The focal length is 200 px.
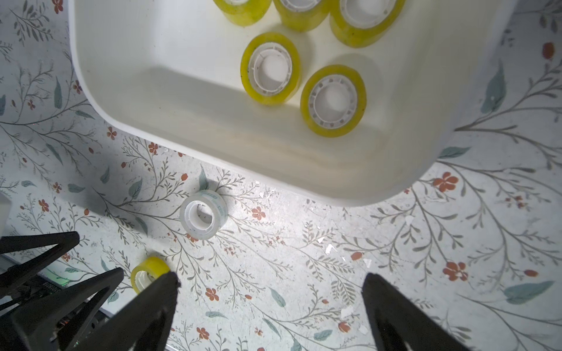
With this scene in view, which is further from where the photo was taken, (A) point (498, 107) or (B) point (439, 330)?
(A) point (498, 107)

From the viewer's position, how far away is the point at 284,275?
0.700ft

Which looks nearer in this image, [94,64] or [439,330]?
[439,330]

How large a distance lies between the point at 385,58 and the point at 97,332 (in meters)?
0.21

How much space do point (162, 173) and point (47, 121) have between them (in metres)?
0.17

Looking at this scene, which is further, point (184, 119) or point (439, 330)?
point (184, 119)

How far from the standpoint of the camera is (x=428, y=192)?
0.16 meters

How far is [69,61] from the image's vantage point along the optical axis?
22.1 centimetres

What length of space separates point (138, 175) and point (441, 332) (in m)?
0.27

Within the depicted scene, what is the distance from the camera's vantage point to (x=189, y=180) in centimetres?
21.7

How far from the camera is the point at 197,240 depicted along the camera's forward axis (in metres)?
0.23

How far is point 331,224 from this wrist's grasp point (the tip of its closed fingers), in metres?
0.11

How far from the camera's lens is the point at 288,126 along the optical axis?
0.18 metres

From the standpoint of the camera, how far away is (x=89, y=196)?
0.26 meters

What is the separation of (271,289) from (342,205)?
0.504 feet

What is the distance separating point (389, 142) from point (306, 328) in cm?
20.3

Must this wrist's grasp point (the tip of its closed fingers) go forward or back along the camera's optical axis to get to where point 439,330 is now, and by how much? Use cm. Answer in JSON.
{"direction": "back", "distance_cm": 3.4}

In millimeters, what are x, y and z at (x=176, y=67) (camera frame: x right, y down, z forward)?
(-93, -94, 189)

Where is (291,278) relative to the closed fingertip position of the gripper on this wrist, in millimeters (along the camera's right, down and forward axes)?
(20, 55, 116)

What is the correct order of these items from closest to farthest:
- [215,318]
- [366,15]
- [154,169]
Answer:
[366,15]
[154,169]
[215,318]

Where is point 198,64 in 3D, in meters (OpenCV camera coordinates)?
(-0.069, -0.094, 0.183)

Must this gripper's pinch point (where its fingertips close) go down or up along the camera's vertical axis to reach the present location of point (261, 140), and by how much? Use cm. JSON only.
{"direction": "up", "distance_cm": 7.8}

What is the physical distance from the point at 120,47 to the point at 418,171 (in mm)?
228

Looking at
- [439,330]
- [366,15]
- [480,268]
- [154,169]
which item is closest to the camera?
[439,330]

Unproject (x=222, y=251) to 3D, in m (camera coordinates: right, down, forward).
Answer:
(-0.058, 0.084, 0.226)

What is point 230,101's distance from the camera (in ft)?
0.60

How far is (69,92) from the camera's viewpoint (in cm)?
23.0
